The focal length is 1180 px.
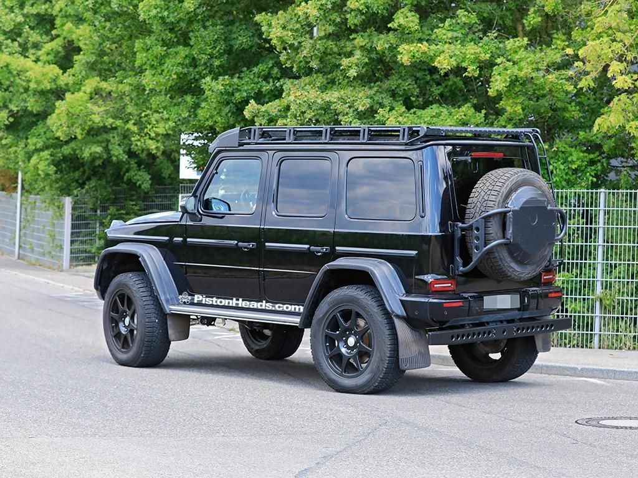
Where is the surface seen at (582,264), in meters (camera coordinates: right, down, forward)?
(3.20, 0.31, 14.37)

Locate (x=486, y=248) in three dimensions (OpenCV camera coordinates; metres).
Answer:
(1.36, 0.07, 9.55)

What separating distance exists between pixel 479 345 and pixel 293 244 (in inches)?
86.6

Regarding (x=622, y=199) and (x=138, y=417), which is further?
(x=622, y=199)

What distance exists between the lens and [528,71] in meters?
15.1

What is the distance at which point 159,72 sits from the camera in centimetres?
2011

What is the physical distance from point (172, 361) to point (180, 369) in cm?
75

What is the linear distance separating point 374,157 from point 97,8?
14.0 meters

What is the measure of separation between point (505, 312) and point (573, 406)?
106 cm

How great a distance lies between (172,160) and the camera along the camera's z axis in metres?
29.1

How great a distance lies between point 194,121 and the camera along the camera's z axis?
19.7 m

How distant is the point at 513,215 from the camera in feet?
31.7

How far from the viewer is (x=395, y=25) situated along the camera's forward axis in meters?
16.5

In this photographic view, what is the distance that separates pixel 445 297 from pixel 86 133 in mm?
18431

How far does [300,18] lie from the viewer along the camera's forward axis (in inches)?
683

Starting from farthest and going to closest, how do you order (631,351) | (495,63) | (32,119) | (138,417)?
1. (32,119)
2. (495,63)
3. (631,351)
4. (138,417)

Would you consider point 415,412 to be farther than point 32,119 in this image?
No

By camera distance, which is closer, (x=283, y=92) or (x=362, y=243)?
(x=362, y=243)

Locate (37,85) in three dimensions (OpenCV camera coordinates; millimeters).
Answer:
(-6656, -3626, 27875)

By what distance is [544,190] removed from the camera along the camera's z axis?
33.1 ft

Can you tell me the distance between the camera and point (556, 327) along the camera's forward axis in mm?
10719

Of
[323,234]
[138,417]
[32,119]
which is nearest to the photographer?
[138,417]

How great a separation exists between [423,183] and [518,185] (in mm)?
816
